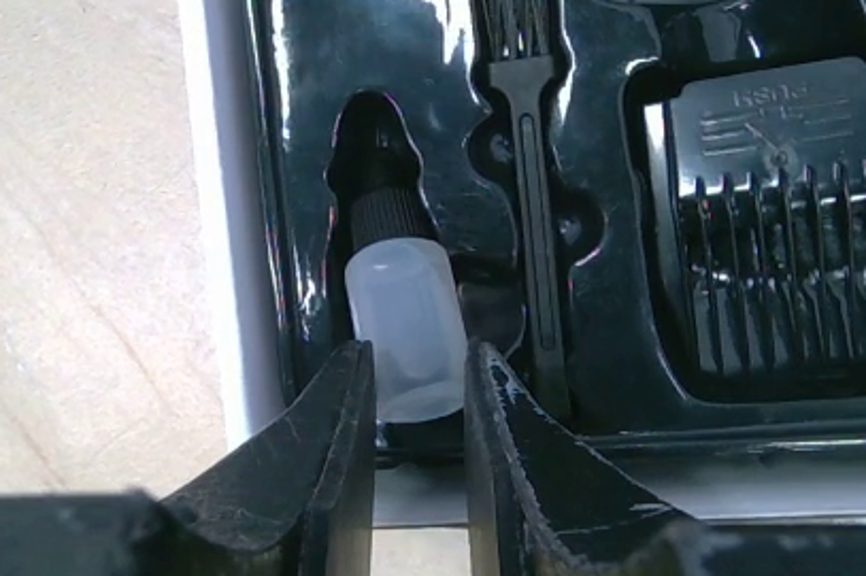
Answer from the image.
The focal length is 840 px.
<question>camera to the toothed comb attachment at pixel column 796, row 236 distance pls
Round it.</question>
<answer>about 15cm</answer>
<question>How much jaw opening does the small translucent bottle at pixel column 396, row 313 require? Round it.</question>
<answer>about 2cm</answer>
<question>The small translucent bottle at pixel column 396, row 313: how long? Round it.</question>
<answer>about 5cm</answer>
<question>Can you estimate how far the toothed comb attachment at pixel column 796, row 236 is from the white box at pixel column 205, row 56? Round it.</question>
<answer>about 11cm</answer>
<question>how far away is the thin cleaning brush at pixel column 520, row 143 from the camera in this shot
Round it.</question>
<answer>about 15cm</answer>
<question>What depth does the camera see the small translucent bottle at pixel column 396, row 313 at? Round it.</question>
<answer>about 16cm</answer>
